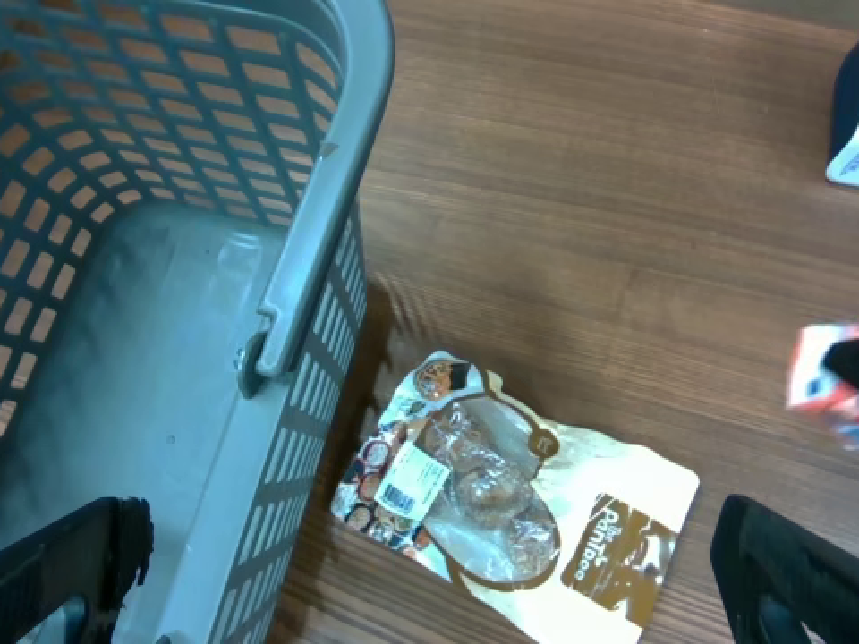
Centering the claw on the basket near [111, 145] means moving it 22cm left and 1cm up.
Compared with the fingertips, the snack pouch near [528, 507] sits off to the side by 7cm right.
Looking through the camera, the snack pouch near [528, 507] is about 41cm away.
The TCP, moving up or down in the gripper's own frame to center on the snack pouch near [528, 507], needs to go 22cm down.
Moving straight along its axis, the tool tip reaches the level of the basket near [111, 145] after 35cm.
